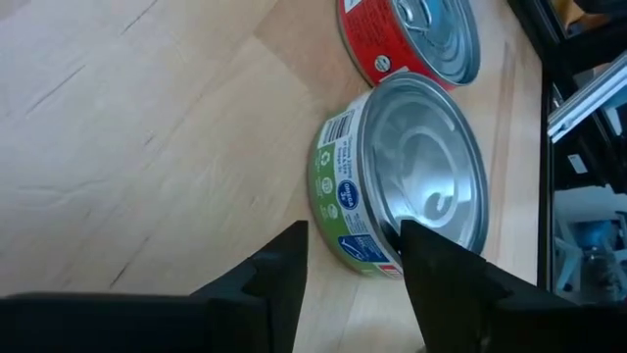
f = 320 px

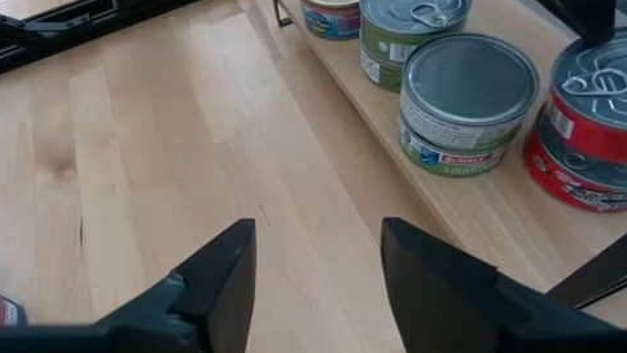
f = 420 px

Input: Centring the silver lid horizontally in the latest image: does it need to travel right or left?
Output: left
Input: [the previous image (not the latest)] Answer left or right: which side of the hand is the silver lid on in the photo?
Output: right
